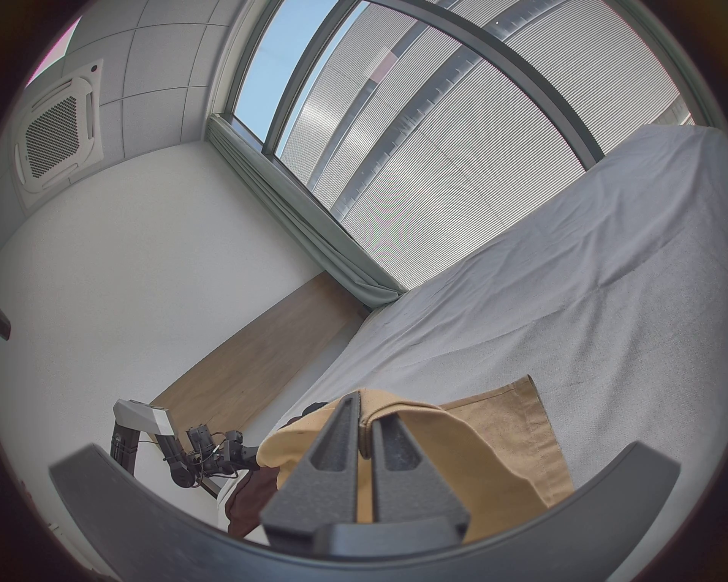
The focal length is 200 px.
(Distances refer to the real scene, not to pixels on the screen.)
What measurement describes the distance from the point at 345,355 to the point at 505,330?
2.646ft

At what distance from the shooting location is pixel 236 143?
1.19m

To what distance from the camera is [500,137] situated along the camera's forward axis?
0.67 metres

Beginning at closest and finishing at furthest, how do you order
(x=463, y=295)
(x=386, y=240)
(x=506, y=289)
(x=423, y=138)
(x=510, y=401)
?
(x=510, y=401), (x=506, y=289), (x=463, y=295), (x=423, y=138), (x=386, y=240)

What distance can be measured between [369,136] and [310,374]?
1415 mm

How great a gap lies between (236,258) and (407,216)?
3.586ft

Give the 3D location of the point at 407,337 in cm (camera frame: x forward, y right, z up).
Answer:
(66.0, 14.9, -15.9)

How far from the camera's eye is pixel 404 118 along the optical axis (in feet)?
2.75

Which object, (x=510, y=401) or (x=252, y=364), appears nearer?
(x=510, y=401)

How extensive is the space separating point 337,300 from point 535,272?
116.2 cm

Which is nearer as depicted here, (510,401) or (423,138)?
(510,401)

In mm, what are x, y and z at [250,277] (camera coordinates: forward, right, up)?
(1121, -704, 86)

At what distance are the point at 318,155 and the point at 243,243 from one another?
0.80 meters

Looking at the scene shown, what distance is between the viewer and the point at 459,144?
780mm

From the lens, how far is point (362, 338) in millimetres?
1065

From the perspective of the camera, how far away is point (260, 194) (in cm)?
131.1

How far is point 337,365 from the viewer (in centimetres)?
94.1

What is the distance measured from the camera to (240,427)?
0.70m

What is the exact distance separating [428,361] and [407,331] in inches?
9.70

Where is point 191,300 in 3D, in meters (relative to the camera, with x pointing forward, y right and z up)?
(0.864, -0.949, -0.049)

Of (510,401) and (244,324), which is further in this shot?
(244,324)

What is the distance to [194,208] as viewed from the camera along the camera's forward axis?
106.5 cm

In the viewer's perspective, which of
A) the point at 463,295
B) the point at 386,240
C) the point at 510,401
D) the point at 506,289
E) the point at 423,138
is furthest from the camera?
the point at 386,240
